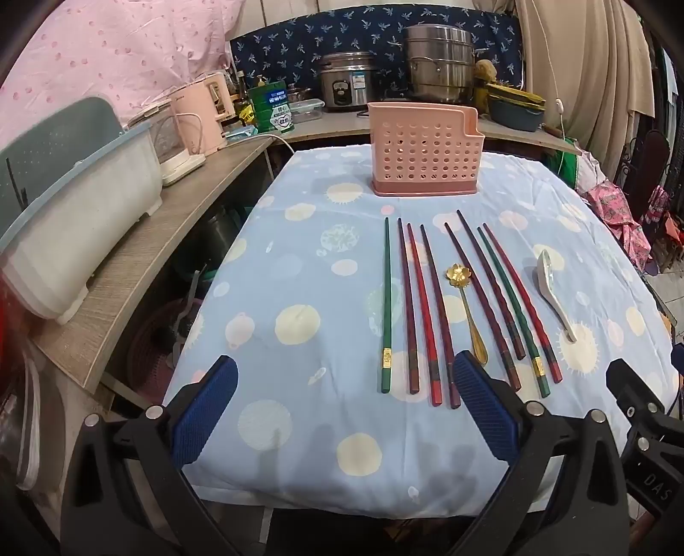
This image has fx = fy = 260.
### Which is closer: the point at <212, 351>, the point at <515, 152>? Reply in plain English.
Weighing the point at <212, 351> against the point at <515, 152> for camera distance, the nearer is the point at <212, 351>.

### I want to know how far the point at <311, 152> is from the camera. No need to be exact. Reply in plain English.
The point at <311, 152> is at a depth of 61 cm.

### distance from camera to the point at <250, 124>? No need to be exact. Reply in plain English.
The point at <250, 124> has a depth from the camera of 86 cm.

